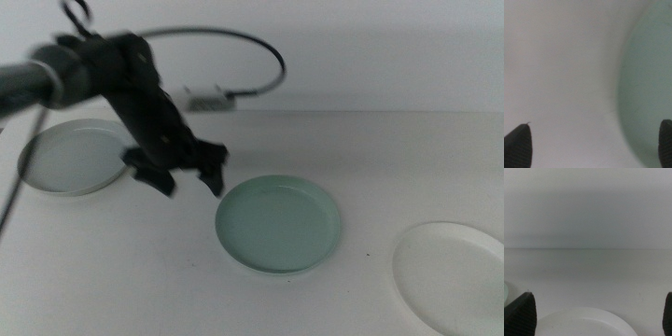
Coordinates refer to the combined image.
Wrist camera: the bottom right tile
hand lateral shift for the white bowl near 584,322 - 12 millimeters to the left
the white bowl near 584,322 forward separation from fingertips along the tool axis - 200 millimeters
